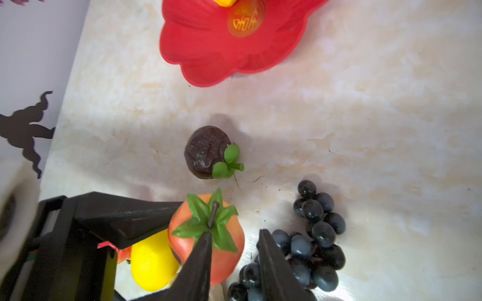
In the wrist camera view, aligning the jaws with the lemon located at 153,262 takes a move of 92 mm to the left and 109 mm down.
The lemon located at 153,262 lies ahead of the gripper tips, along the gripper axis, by 52 mm.
